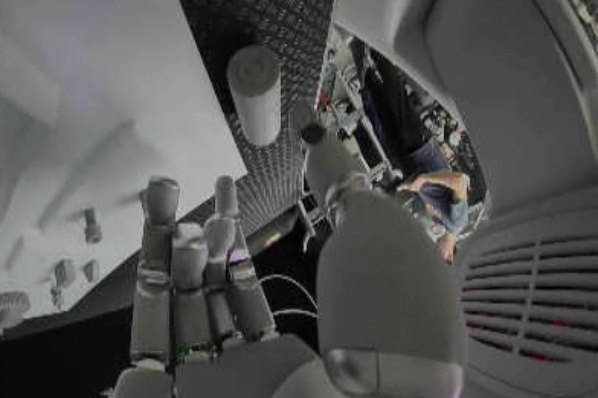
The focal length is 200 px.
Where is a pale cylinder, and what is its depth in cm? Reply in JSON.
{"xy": [255, 89], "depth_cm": 10.9}
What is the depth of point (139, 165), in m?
0.126
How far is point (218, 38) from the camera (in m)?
0.095
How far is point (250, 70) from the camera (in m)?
0.109
